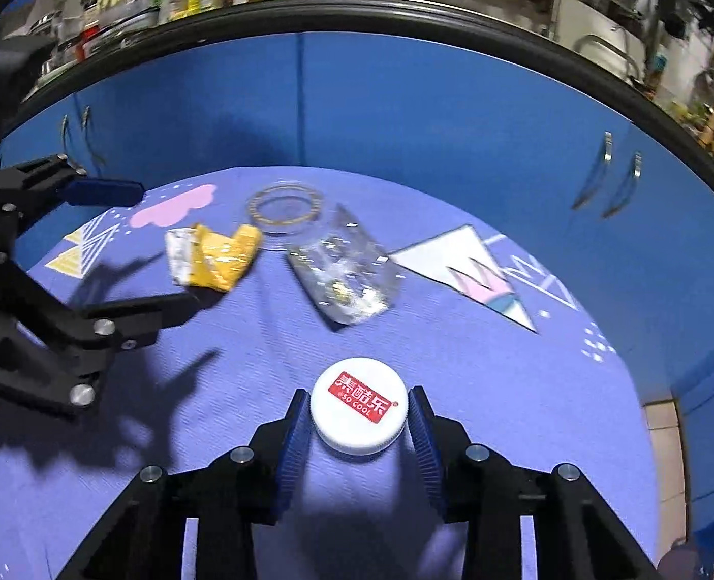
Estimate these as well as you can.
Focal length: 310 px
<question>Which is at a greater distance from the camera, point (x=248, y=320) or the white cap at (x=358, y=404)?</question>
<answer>Point (x=248, y=320)</answer>
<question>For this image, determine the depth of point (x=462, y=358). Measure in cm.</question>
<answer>16.8 cm</answer>
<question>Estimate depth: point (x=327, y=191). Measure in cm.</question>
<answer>26.5 cm</answer>
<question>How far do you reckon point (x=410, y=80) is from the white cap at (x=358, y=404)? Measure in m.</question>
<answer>0.297 m</answer>
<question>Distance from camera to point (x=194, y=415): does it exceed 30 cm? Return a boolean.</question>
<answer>False</answer>
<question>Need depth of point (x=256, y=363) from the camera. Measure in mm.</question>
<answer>156 mm</answer>
